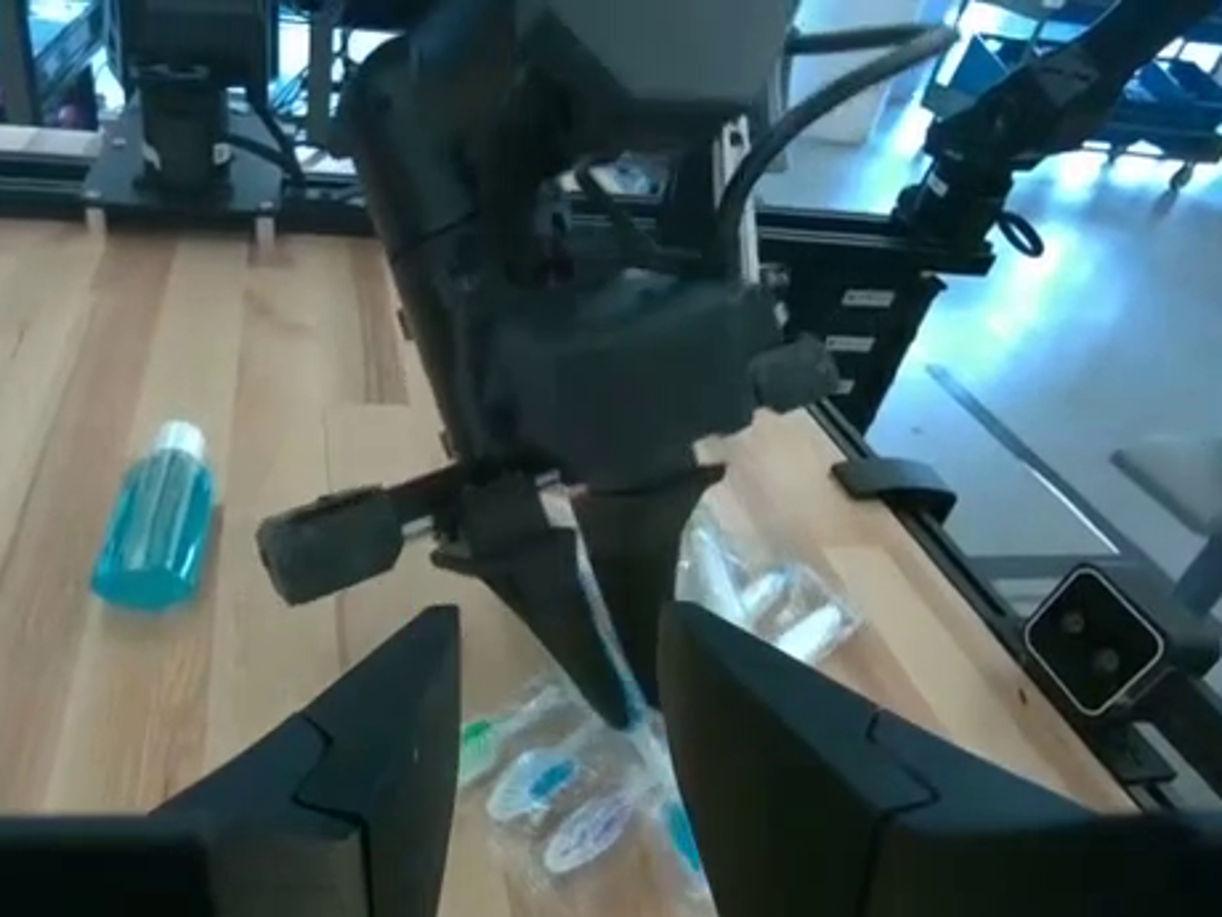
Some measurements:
Am I right that the small teal bottle is wider than 2 inches? Reply YES or NO. NO.
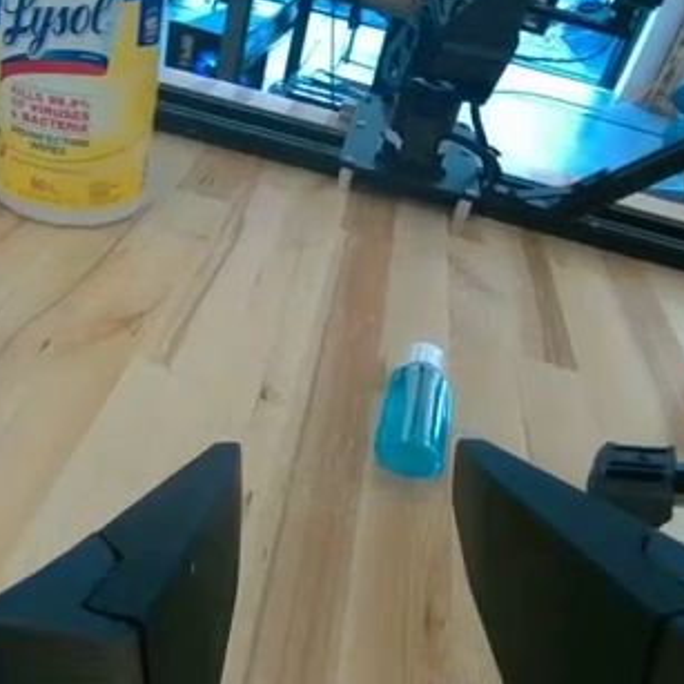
Am I right that the tube is wider than 0.8 inches? Reply YES or NO. YES.
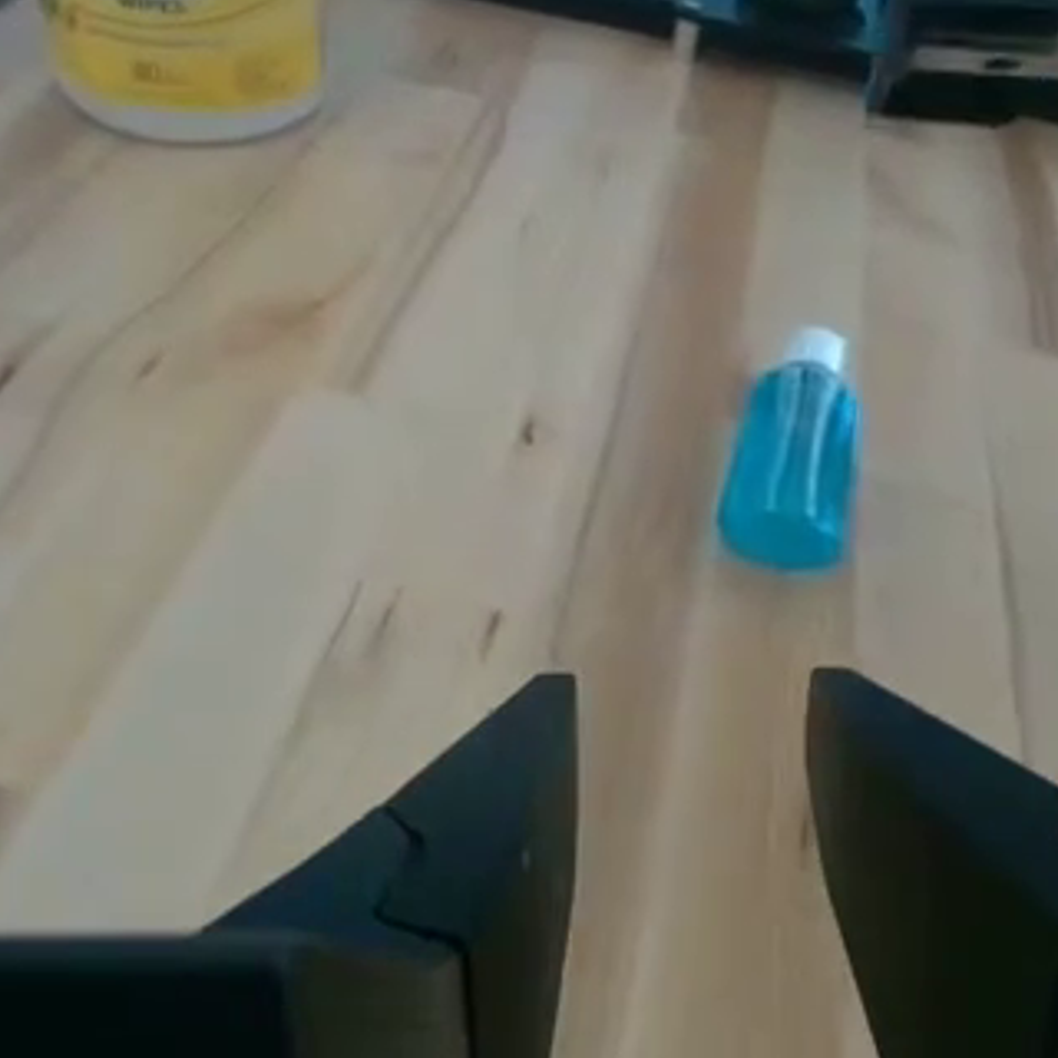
Am I right that the small blue tube is wider than 0.74 inches? Reply YES or NO. YES.
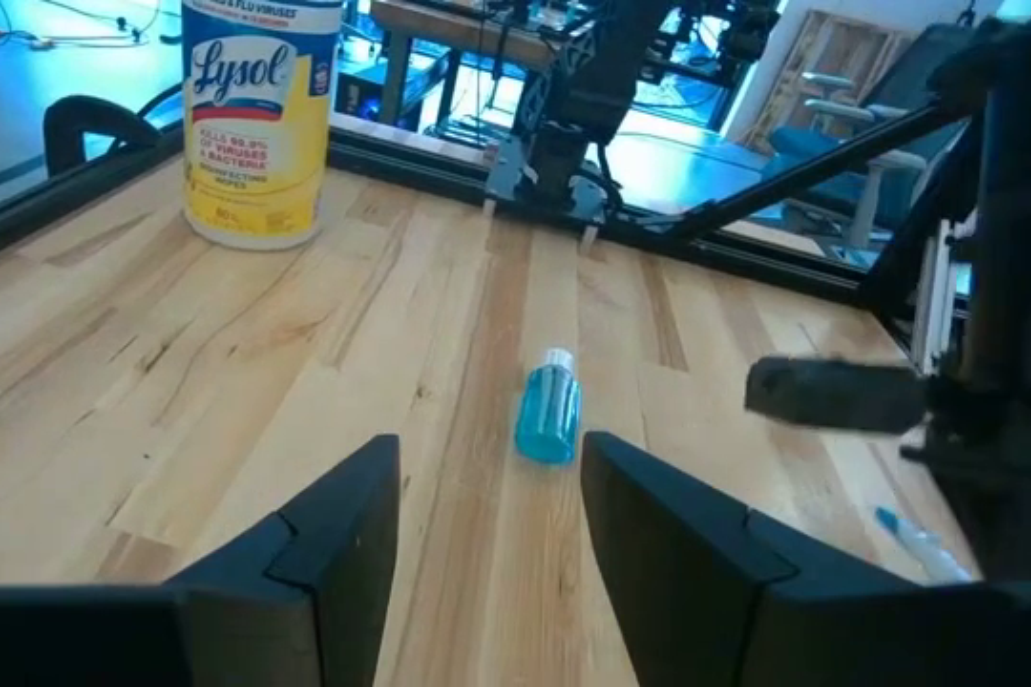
Am I right that the teal tube is wider than 2.7 inches? Reply YES or NO. NO.
